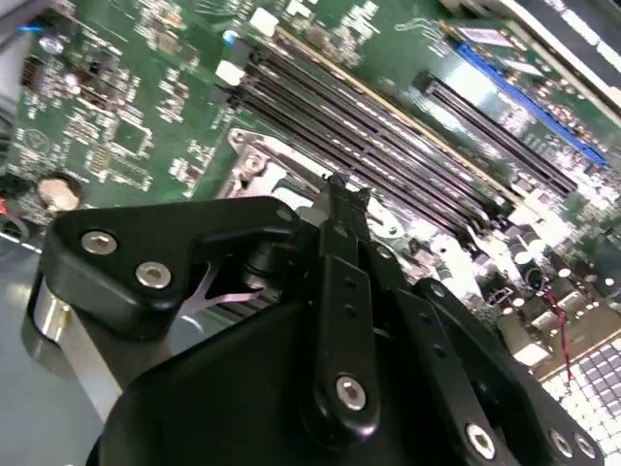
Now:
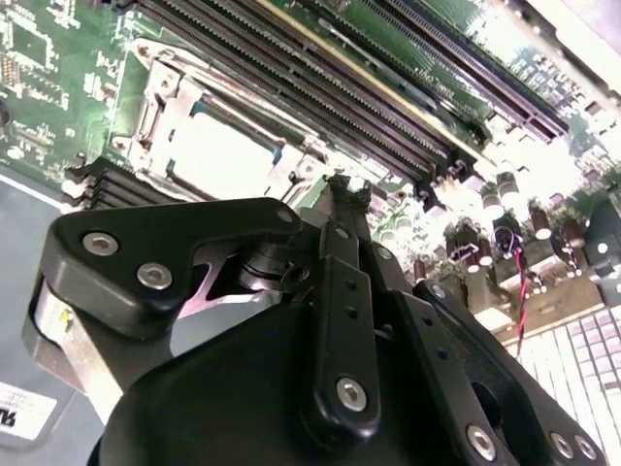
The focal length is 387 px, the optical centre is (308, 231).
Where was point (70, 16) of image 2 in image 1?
[176, 114]
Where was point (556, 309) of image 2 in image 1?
[586, 336]
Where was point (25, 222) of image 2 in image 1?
hidden
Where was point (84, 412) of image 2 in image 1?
out of view
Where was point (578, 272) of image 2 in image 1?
[595, 303]
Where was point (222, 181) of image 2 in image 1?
hidden
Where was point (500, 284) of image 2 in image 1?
[531, 323]
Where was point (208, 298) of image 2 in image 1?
on the gripper
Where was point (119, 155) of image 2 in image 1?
hidden
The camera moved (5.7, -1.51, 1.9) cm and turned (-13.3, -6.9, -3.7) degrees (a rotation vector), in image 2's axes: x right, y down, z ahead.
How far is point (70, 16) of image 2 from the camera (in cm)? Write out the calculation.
Match in image 1: (176, 114)
Lens distortion: small
With the camera's turn undone = (176, 114) rotated by (13.3, 6.9, 3.7) degrees = (227, 5)
Parallax in x = 227 − 70 = 157 px
Pixels from centre = 227 − 308 = -81 px
Depth = (focal length × move right − pixels from centre × move ahead) / parallax = (387 × 5.7 − (-81) × 1.9) / 157 = (2205.9 − (-153.9)) / 157 = 2359.8 / 157 = 15.0 cm
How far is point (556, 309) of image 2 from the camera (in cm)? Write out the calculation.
Match in image 1: (586, 336)
Lens distortion: small
With the camera's turn undone = (586, 336) rotated by (13.3, 6.9, 3.7) degrees = (644, 269)
Parallax in x = 644 − 556 = 88 px
Pixels from centre = 644 − 308 = 336 px
Depth = (focal length × move right − pixels from centre × move ahead) / parallax = (387 × 5.7 − 336 × 1.9) / 88 = (2205.9 − 638.4) / 88 = 1567.5 / 88 = 17.8 cm
